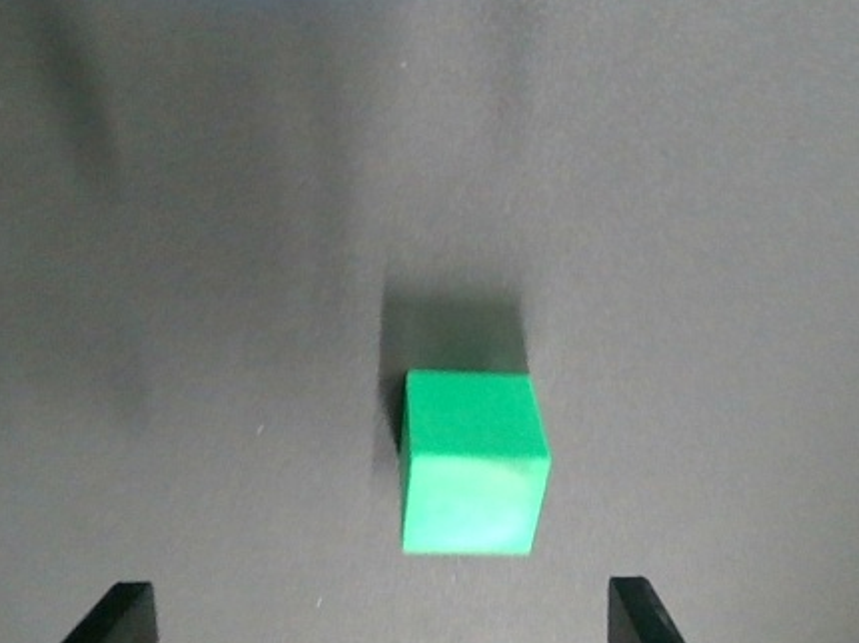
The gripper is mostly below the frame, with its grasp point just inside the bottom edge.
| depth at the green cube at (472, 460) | 189 mm |
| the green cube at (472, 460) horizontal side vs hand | right |
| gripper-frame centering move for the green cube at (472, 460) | 20 mm right; 30 mm up |
